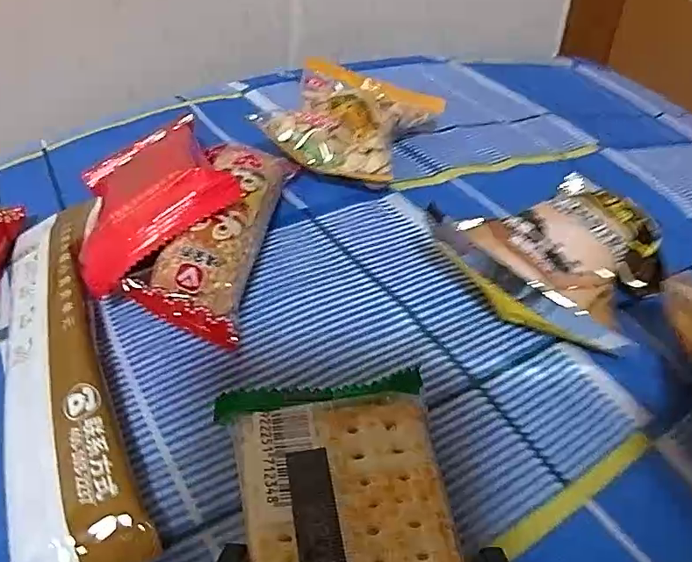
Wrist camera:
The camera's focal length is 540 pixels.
What is the distance between the camera and the long white-and-brown bar at pixel (60,410) (meters)? Close to 0.138 metres.
Range to the nut pack at pixel (341,129) (meters)? Somewhere near 0.262 metres.
Give me the depth of the spot at (408,87). Answer in meters. Depth: 0.374 metres.
Is it the spot at (265,140) or the dark sesame pack at pixel (569,252) that's farther from the camera? It would be the spot at (265,140).
